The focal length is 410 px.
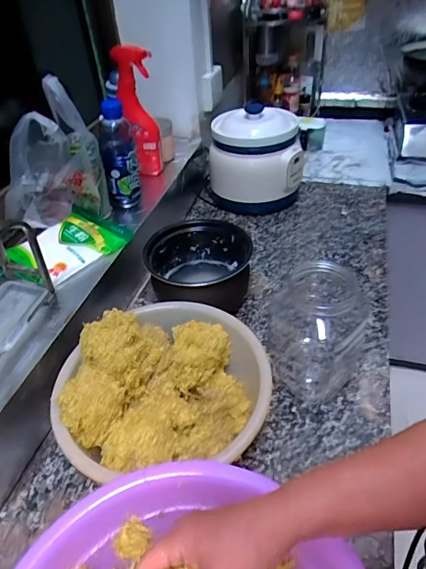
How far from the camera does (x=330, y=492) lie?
31.6 centimetres

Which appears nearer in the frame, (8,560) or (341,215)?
(8,560)

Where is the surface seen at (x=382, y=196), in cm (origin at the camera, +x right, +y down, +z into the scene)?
(44.6, -23.1, 108.4)

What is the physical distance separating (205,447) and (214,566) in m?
0.269

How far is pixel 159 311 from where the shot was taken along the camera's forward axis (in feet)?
2.181

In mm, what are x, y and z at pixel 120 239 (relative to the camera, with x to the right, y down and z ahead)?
(-174, -85, 774)

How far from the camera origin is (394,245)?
1.180 m

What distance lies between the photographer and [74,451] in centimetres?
49.6

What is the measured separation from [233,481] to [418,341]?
3.971 feet

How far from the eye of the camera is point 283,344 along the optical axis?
72.1 cm

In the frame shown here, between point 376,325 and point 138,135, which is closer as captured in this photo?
point 376,325

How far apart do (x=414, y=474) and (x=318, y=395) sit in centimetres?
33.9

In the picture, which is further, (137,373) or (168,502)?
(137,373)

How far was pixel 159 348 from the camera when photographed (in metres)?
0.627

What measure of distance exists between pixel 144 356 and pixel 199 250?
1.019 feet

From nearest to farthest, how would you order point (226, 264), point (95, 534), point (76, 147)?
1. point (95, 534)
2. point (76, 147)
3. point (226, 264)

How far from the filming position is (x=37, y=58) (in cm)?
105.8

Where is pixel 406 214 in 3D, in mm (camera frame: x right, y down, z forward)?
(507, -185, 1081)

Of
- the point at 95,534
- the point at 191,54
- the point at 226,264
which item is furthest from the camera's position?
the point at 191,54

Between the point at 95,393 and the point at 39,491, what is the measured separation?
170 millimetres

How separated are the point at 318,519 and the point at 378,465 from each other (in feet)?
0.206

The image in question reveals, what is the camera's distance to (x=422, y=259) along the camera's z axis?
120.7cm

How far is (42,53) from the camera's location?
3.425 feet
